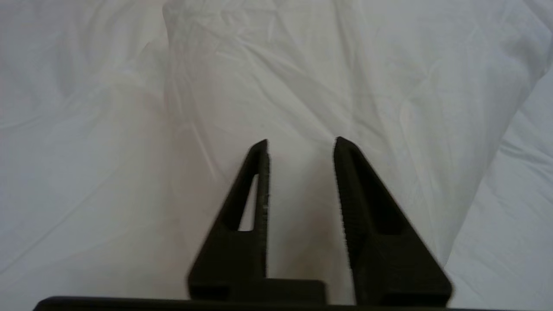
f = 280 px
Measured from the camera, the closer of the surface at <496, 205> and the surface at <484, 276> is the surface at <484, 276>.
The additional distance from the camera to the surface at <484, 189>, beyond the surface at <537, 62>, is 4.3cm.
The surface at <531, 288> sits 24.7cm from the camera.
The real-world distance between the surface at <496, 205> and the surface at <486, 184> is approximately 2.4cm.
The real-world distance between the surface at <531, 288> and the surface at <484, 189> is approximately 9.5cm.
